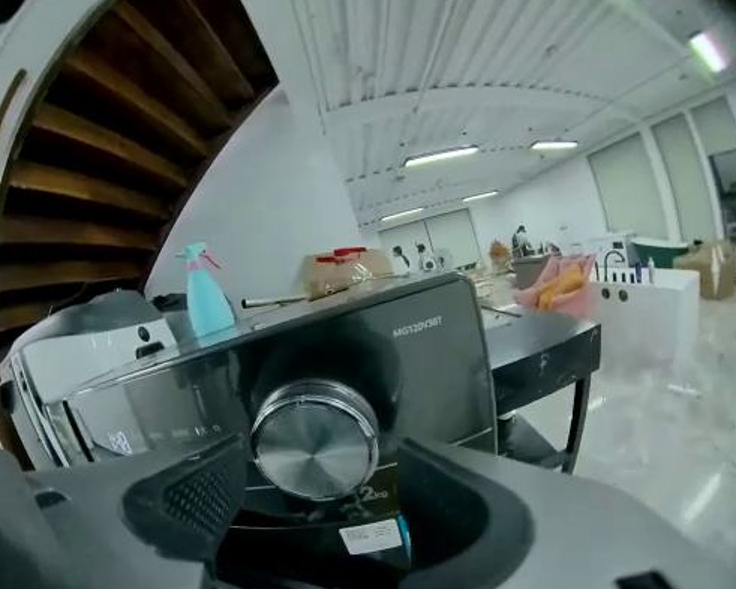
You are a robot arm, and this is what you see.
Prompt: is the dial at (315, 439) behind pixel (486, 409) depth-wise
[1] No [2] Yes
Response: [1]

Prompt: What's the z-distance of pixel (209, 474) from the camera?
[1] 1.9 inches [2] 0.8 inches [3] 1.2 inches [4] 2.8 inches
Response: [1]

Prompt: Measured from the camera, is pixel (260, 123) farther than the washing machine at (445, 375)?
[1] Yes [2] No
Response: [1]

